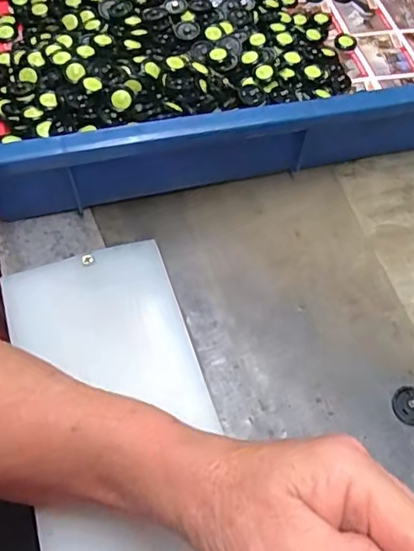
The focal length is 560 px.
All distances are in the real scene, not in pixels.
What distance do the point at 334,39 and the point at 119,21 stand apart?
184 millimetres

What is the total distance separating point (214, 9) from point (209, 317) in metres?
0.260

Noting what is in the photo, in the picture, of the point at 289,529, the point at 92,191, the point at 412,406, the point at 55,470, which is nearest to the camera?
the point at 289,529

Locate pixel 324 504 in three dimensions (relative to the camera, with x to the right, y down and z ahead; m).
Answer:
(0.043, 0.081, 0.213)

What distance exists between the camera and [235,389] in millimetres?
324

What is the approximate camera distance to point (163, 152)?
0.326 m

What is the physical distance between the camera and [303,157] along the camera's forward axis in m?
0.373

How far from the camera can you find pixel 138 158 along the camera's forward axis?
32.5 centimetres

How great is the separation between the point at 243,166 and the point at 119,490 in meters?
0.212

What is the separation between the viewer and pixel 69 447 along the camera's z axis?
0.246 metres

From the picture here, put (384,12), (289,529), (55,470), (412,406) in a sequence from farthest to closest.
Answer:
(384,12) → (412,406) → (55,470) → (289,529)

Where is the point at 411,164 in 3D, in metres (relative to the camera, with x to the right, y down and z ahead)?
(0.155, -0.084, 0.405)

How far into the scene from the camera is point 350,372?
1.074ft

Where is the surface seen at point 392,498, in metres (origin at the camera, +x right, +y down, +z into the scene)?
(0.067, 0.079, 0.211)

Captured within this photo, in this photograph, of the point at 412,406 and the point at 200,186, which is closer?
the point at 412,406

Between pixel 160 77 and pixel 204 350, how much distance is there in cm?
20.5

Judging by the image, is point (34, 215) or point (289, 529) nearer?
point (289, 529)

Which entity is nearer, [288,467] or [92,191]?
[288,467]

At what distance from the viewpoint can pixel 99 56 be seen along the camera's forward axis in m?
0.409

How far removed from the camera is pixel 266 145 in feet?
1.130

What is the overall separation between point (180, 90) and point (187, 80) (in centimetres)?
1.2

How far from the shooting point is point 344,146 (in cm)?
37.9

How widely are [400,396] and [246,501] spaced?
0.142 metres
